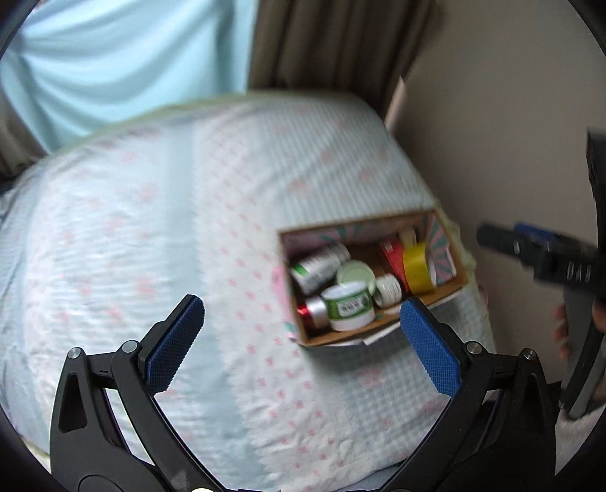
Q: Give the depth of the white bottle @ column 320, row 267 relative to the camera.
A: It's about 37.9 cm away.
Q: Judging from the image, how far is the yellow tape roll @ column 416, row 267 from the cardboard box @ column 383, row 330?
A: Looks like 13.5 cm.
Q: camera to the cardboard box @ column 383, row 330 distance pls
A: Looks like 30.5 cm.
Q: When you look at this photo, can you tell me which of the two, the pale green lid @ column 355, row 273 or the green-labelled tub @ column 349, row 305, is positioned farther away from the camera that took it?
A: I'd go with the pale green lid.
